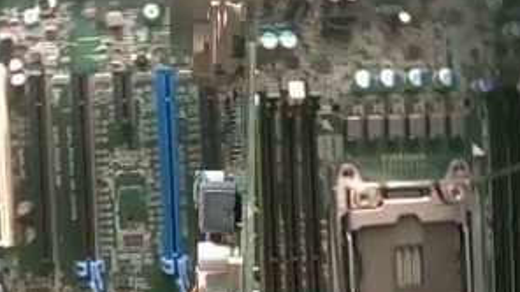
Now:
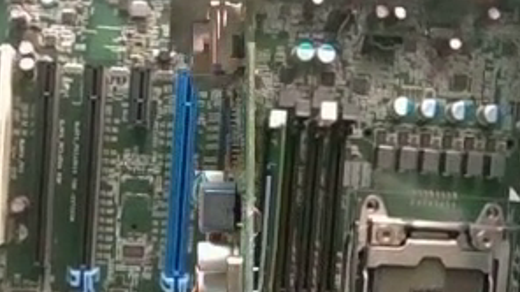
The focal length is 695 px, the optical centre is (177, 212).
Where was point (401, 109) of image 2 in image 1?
[363, 82]
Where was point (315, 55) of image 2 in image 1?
[278, 42]
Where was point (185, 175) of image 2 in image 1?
[172, 164]
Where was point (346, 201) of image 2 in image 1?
[324, 172]
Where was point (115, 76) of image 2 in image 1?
[99, 82]
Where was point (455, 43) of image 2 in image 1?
[405, 16]
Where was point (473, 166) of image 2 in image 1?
[436, 126]
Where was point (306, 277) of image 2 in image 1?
[295, 245]
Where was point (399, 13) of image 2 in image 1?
out of view
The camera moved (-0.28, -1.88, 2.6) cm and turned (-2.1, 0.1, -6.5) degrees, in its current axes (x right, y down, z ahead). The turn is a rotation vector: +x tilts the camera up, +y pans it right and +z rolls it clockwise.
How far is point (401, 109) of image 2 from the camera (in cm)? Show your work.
Same point in image 1: (363, 82)
Lens distortion: small
With the camera's turn undone = (363, 82) rotated by (2.1, -0.1, 6.5) degrees = (378, 78)
Disparity in y = 78 − 109 = -31 px
Pixels from centre = 78 − 212 = -134 px
Depth = (focal length × move down − pixels from centre × move ahead) ÷ disparity = (695 × (-1.88) − (-134) × 2.6) ÷ (-31) = (-1306.6 − (-348.4)) ÷ (-31) = -958.2 ÷ (-31) = 30.9 cm
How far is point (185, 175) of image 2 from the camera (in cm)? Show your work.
Same point in image 1: (172, 164)
Lens distortion: small
With the camera's turn undone = (172, 164) rotated by (2.1, -0.1, 6.5) degrees = (178, 138)
Disparity in y = 138 − 175 = -37 px
Pixels from centre = 138 − 212 = -74 px
Depth = (focal length × move down − pixels from centre × move ahead) ÷ disparity = (695 × (-1.88) − (-74) × 2.6) ÷ (-37) = (-1306.6 − (-192.4)) ÷ (-37) = -1114.2 ÷ (-37) = 30.1 cm
